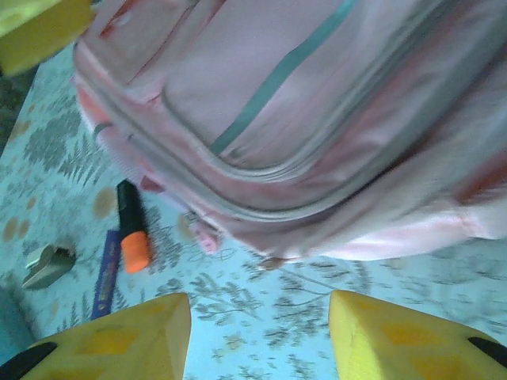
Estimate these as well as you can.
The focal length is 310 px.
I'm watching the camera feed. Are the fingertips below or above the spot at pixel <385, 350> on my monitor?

The fingertips appear above the spot at pixel <385, 350> in the photo.

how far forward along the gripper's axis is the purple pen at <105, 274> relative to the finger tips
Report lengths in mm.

The purple pen at <105, 274>: 177 mm.

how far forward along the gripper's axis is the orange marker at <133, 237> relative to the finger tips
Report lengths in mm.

The orange marker at <133, 237>: 185 mm.

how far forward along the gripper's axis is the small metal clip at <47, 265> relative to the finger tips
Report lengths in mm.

The small metal clip at <47, 265>: 205 mm.

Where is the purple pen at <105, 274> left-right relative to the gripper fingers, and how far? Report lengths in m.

Something like 0.152 m to the left.

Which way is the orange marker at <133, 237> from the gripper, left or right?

Left, I think.

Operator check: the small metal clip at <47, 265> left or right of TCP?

My answer: left.

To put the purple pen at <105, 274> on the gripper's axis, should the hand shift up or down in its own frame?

In the gripper's own frame, the vertical direction toward the purple pen at <105, 274> is down.

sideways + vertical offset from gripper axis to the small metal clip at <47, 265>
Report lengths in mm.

The gripper should go 231 mm to the left and 149 mm down.

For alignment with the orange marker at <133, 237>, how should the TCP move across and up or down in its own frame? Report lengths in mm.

Aligning the claw with the orange marker at <133, 237> in the gripper's own frame takes 119 mm to the left and 98 mm down.

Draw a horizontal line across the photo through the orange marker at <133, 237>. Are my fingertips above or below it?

In the photo, the fingertips are below the orange marker at <133, 237>.

